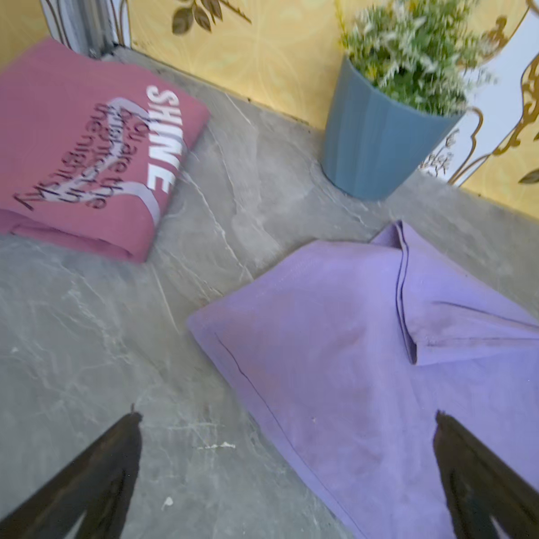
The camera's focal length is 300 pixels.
Operator: To slide the blue-grey ribbed pot located at 380,137 away from the centre of the photo, which side of it should you push on, right or left?
[A] right [B] left
Robot: B
Operator: If the robot turns its camera a little to the right, does the potted plant move toward the middle of the view?
[A] yes [B] no
Robot: A
Operator: Would turning the camera left reduce the error in centring the potted plant?
[A] yes [B] no
Robot: B
